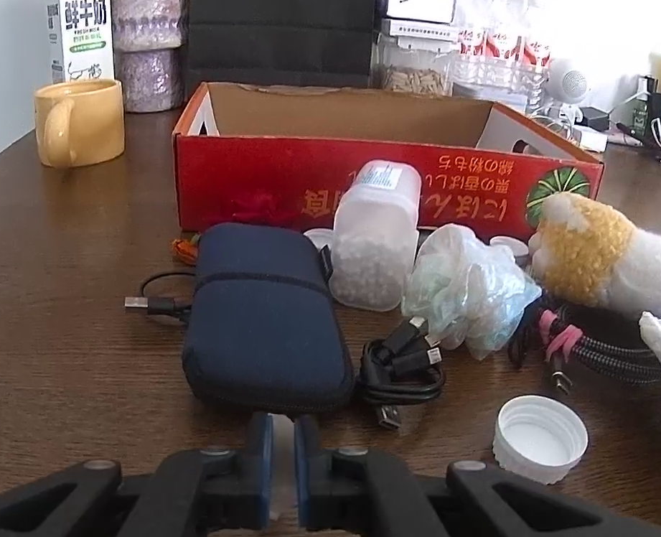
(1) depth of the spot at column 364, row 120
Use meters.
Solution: 0.564
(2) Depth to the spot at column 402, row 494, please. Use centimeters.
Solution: 8.3
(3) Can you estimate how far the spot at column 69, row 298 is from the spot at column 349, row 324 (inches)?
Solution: 6.4
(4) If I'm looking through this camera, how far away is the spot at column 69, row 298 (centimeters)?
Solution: 28.4
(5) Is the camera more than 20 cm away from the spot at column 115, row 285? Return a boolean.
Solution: True
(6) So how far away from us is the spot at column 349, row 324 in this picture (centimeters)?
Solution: 28.5
